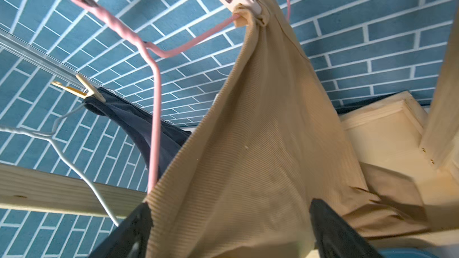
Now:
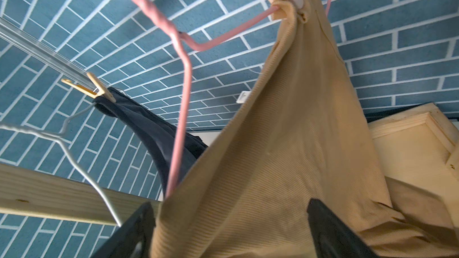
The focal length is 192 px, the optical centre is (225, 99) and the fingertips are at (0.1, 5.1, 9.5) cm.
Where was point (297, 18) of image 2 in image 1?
[256, 23]
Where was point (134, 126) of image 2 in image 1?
[124, 125]
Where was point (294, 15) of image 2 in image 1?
[252, 21]
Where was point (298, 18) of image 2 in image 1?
[258, 23]
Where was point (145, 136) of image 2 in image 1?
[135, 133]
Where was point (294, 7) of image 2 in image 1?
[253, 13]
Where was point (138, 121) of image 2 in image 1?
[128, 119]
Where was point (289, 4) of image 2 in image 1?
[248, 12]
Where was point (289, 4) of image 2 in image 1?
[248, 11]
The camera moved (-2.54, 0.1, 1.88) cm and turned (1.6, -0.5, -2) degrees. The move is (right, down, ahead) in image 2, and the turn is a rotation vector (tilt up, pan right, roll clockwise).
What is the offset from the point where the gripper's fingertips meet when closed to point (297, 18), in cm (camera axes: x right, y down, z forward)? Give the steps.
Same point in image 1: (256, 23)
Lens distortion: small
Without the rotation = (256, 23) rotated by (-1.6, 0.5, 2) degrees = (260, 30)
Disparity in x = 260 − 297 = -37 px
Pixels from centre = 260 − 225 = 35 px
Depth = (focal length × move right − pixels from centre × move ahead) / disparity = (192 × (-2.54) − 35 × 1.88) / (-37) = (-487.68 − 65.8) / (-37) = -553.48 / (-37) = 15.0 cm
Right of the camera ≈ 5.6 cm
Down from the camera ≈ -5.9 cm
Offset = (right, down, depth) − fingertips = (5.6, -5.9, 15.0) − (0.1, 5.1, 9.5) = (5.5, -11.0, 5.5) cm
Between the fingers? no
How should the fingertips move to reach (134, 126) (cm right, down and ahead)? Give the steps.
Same point in image 1: (124, 125)
Lens distortion: small
Without the rotation = (124, 125) rotated by (-1.6, 0.5, 2) degrees = (125, 127)
Disparity in x = 125 − 134 = -9 px, too small to triangulate
Estimated depth ≈ 28.9 cm
Right of the camera ≈ -13.9 cm
Down from the camera ≈ 3.9 cm
Offset = (right, down, depth) − fingertips = (-13.9, 3.9, 28.9) − (0.1, 5.1, 9.5) = (-14.0, -1.2, 19.4) cm
Between the fingers? no
